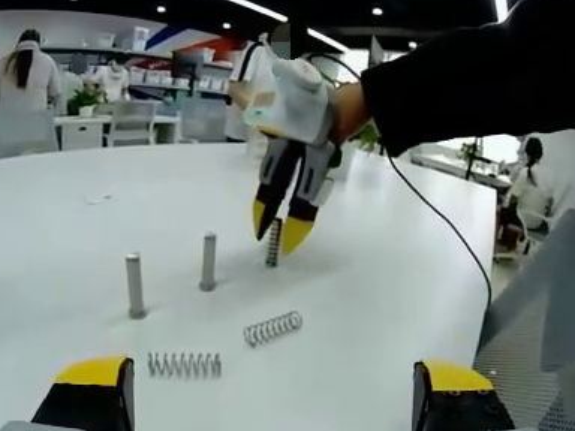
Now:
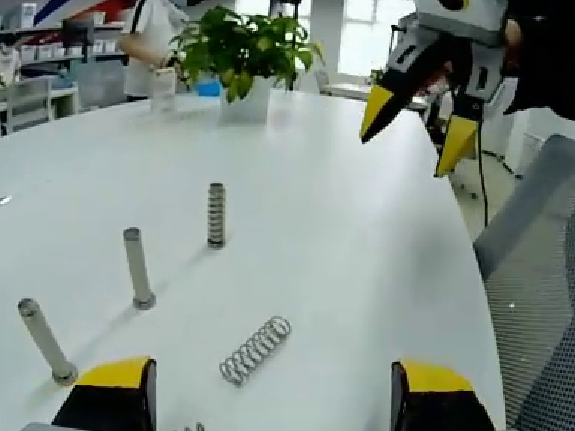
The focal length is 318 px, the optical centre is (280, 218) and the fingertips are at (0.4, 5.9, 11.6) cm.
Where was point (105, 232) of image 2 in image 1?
[189, 238]
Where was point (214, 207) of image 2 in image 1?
[274, 235]
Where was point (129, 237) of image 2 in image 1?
[207, 240]
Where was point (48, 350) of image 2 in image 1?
[134, 291]
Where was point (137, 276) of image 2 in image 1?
[206, 268]
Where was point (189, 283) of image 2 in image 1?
[243, 282]
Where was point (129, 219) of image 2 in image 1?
[210, 233]
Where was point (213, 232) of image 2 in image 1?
[270, 254]
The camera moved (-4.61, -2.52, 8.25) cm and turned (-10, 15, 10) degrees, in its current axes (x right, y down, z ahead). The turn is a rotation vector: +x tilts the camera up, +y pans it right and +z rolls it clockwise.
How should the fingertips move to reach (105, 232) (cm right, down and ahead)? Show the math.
Same point in image 1: (189, 238)
Lens distortion: large, but it mostly cancels out here
With the camera's turn undone = (189, 238) rotated by (10, -15, -10) degrees = (90, 207)
Parallax in y = 207 - 232 = -25 px
Pixels from centre = 207 - 218 = -11 px
Depth = (focal length * move down - pixels from centre * move ahead) / parallax = (318 * (-2.52) - (-11) * 8.25) / (-25) = (-801.36 - (-90.75)) / (-25) = -710.61 / (-25) = 28.4 cm
Right of the camera ≈ -17.6 cm
Down from the camera ≈ 1.4 cm
From the fingertips = (right, down, depth) - fingertips = (-17.6, 1.4, 28.4) - (0.4, 5.9, 11.6) = (-18.0, -4.5, 16.8) cm
Between the fingers? no
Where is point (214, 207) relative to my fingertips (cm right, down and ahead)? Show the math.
Same point in image 1: (274, 235)
Lens distortion: small
With the camera's turn undone = (274, 235) rotated by (10, -15, -10) degrees = (187, 187)
Parallax in x = 187 - 214 = -27 px
Pixels from centre = 187 - 280 = -93 px
Depth = (focal length * move right - pixels from centre * move ahead) / parallax = (318 * (-4.61) - (-93) * 8.25) / (-27) = (-1465.98 - (-767.25)) / (-27) = -698.73 / (-27) = 25.9 cm
Right of the camera = (x - centre x) * depth / focal length = (214 - 280) * 25.9 / 318 = -5.4 cm
Down from the camera = (y - centre y) * depth / focal length = (207 - 218) * 25.9 / 318 = -0.9 cm
From the fingertips = (right, down, depth) - fingertips = (-5.4, -0.9, 25.9) - (0.4, 5.9, 11.6) = (-5.8, -6.8, 14.3) cm
Between the fingers? no
